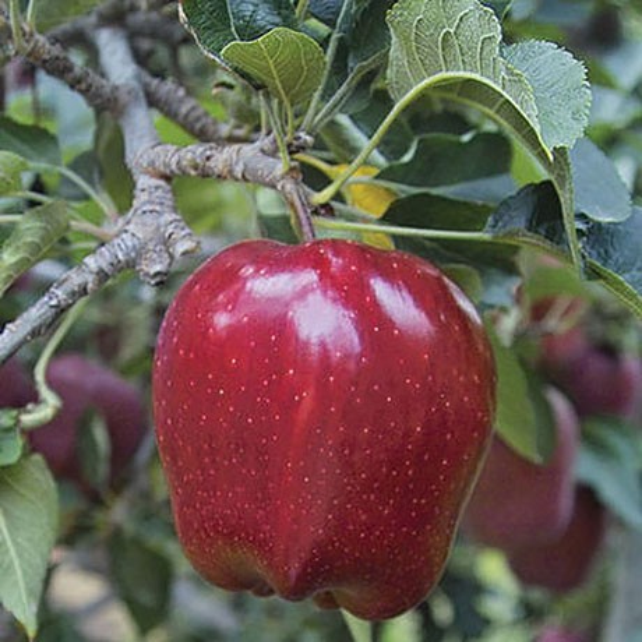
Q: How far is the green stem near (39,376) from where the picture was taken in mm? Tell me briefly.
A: Relative to the camera, the green stem near (39,376) sits at a depth of 499 mm.
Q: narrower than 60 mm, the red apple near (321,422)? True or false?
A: false
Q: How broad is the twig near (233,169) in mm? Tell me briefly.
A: The span of the twig near (233,169) from edge to edge is 8 mm.
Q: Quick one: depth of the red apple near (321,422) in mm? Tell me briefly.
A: The red apple near (321,422) sits 427 mm from the camera.
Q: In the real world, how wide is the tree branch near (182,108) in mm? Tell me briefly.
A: The real width of the tree branch near (182,108) is roughly 8 mm.
